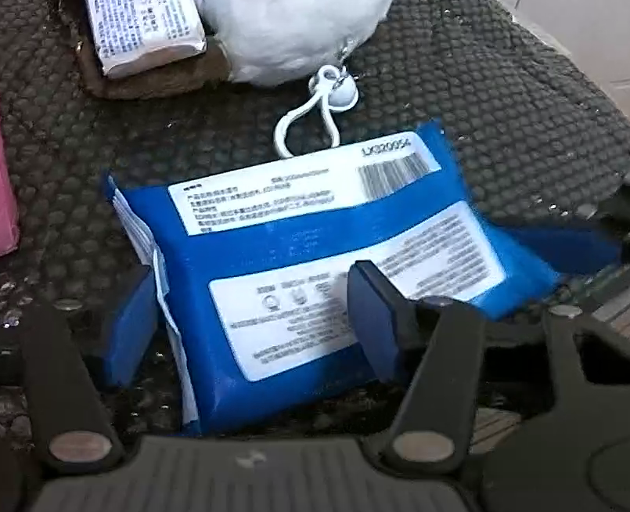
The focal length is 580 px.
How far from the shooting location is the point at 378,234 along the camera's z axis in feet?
0.60

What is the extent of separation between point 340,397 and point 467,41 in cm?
22.6

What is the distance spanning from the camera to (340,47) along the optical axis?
9.01 inches

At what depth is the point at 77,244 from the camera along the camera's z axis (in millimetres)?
174

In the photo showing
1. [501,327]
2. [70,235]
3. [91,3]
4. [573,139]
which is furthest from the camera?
[573,139]

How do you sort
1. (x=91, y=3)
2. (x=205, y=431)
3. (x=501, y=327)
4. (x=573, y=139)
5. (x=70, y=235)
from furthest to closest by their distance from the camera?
1. (x=573, y=139)
2. (x=91, y=3)
3. (x=70, y=235)
4. (x=205, y=431)
5. (x=501, y=327)

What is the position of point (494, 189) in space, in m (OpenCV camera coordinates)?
(0.075, -0.026, 0.236)

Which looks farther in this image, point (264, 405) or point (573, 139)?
point (573, 139)

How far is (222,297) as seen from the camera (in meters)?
0.16

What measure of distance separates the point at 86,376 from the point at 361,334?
2.98 inches

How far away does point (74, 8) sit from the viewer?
248 mm

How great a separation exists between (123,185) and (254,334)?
0.253 feet

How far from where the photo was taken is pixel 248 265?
164 millimetres

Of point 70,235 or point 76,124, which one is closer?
point 70,235

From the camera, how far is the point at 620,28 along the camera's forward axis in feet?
3.46

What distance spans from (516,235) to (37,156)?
0.17m

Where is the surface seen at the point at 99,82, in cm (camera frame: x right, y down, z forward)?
(-8.6, -6.8, 21.5)

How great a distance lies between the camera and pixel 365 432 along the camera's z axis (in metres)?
0.16

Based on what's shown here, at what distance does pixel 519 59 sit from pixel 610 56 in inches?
40.10

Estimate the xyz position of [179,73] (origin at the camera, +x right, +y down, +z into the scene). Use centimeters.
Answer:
(-5.3, -7.2, 21.9)

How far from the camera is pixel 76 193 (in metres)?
0.19

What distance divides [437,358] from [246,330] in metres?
0.07

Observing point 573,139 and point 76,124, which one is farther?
point 573,139
